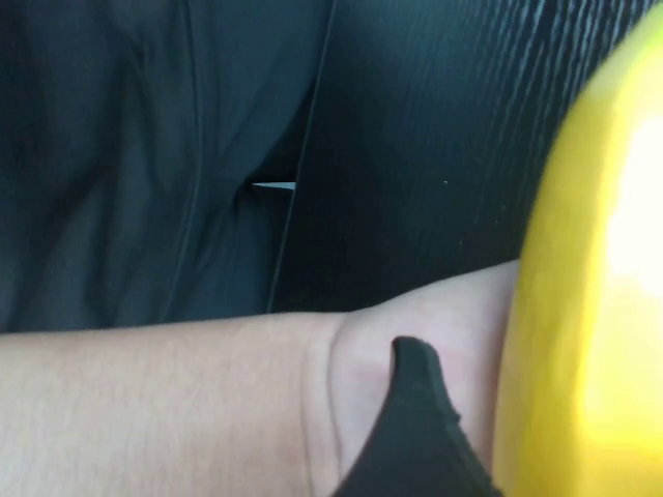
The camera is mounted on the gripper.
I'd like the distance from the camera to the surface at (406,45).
~34.0 centimeters
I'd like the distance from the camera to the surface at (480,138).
~31.5 centimeters
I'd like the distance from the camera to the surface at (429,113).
~33.2 centimeters
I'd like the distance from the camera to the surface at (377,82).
~35.3 centimeters
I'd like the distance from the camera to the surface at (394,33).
~34.6 centimeters
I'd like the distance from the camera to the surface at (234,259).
~42.3 centimeters
